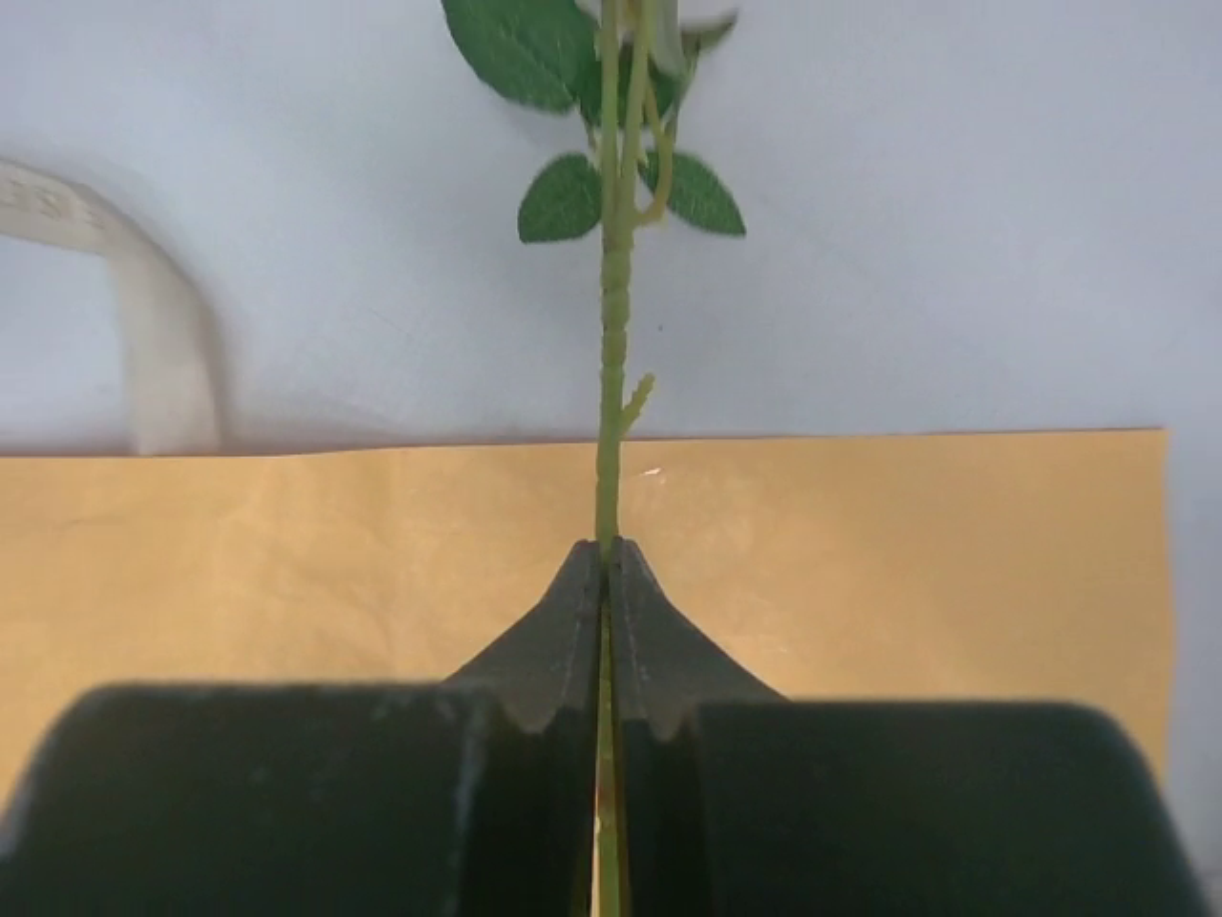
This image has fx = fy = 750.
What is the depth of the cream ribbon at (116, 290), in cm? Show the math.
Real span ≈ 10.9 cm
Opposite edges: (44, 174), (215, 450)
Apparent span = √((215 − 44)² + (450 − 174)²) = 325 px
Distance from the camera = focal length × real span ÷ apparent span = 750 × 10.9 ÷ 325 = 25.2 cm
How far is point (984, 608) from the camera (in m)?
0.270
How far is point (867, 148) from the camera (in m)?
0.259
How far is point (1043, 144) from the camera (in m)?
0.261
